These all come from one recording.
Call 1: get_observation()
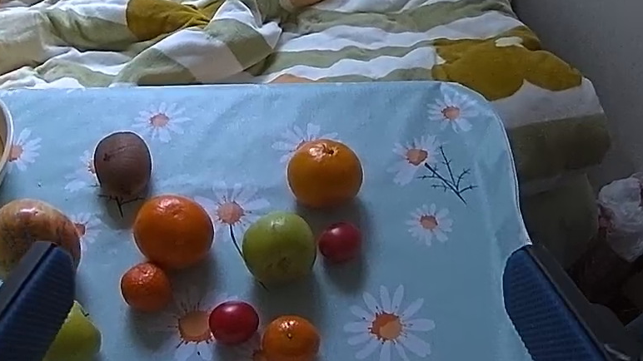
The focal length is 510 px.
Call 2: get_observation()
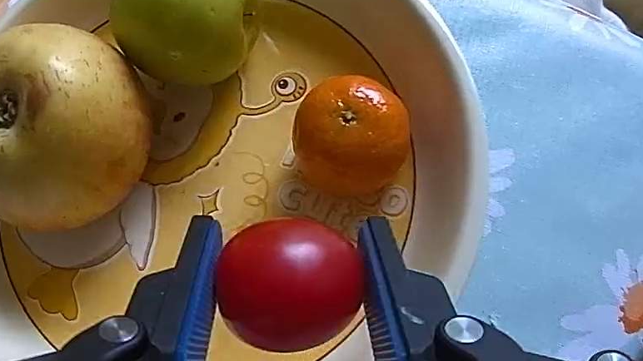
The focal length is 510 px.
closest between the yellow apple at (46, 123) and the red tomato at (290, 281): The red tomato.
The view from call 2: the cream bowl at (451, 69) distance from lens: 6.1 in.
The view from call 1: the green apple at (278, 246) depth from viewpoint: 13.3 in.
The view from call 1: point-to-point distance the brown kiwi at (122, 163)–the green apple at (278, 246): 6.1 in.
